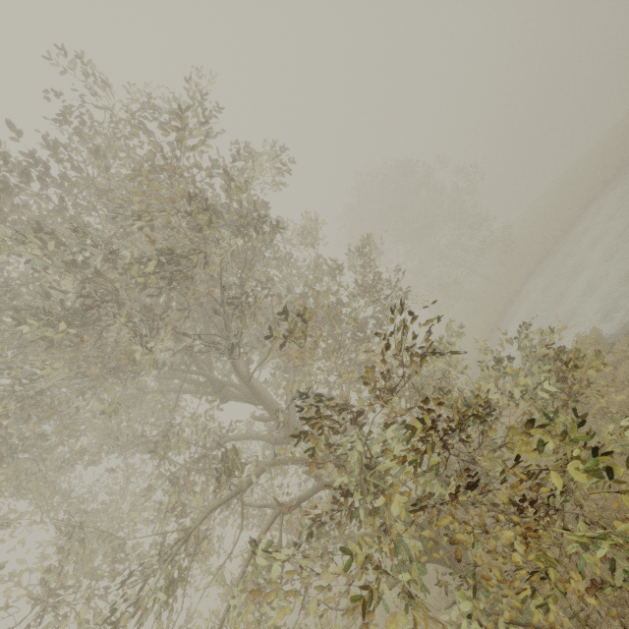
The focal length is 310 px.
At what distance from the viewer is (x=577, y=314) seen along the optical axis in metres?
14.9

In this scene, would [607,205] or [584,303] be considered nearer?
[584,303]

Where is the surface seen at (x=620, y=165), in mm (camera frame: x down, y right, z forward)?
(-10933, 22480, 23094)

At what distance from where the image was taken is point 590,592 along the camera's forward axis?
3461 mm

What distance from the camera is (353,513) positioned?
4.09m

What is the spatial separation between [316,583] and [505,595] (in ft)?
69.5

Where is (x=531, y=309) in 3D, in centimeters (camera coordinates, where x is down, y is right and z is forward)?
(-34, 1374, 1994)

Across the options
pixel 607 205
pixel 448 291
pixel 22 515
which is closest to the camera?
pixel 22 515

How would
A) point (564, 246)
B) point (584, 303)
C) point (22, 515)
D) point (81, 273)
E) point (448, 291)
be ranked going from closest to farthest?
point (81, 273) → point (22, 515) → point (584, 303) → point (564, 246) → point (448, 291)

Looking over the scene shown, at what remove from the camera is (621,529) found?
3002mm

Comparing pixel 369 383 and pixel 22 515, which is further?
pixel 22 515

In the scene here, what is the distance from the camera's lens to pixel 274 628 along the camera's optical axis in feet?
13.6

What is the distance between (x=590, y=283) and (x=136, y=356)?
65.7 ft

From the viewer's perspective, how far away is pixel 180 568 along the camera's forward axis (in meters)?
5.34

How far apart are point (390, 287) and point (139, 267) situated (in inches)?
304

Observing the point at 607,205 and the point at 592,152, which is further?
the point at 592,152

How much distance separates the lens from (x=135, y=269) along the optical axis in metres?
4.06

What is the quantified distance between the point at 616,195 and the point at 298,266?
2324cm

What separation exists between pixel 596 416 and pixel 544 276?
50.8ft

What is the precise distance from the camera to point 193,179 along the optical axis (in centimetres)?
471

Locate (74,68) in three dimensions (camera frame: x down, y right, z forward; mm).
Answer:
(-4039, -3943, 5160)
